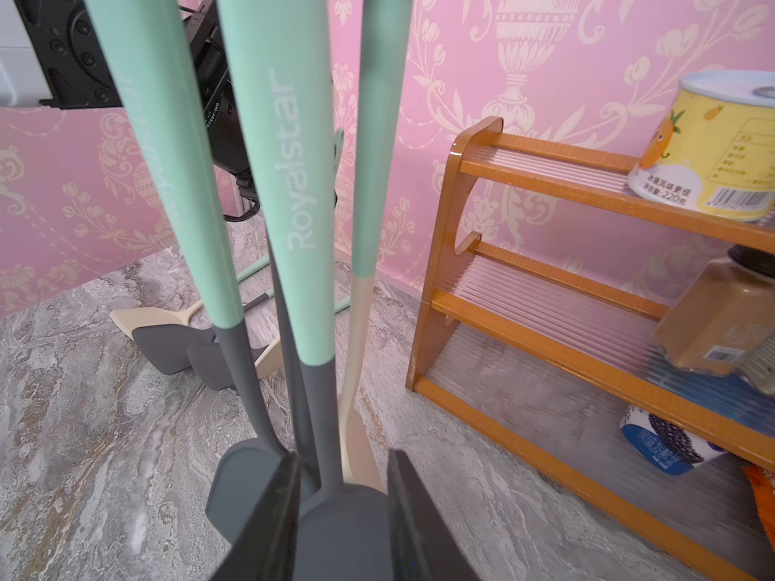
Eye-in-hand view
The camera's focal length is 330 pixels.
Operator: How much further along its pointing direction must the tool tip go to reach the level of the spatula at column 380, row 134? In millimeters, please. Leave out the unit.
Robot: 43
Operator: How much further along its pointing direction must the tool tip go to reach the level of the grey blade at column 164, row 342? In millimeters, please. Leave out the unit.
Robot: 311
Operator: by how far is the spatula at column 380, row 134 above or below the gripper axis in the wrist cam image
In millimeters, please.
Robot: 82 up
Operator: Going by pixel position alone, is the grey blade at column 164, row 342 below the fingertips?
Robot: no
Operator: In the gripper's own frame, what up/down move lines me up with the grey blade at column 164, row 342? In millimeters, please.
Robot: 183 down
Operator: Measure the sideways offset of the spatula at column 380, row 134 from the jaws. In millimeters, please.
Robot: 11 right
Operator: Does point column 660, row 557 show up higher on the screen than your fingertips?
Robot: no
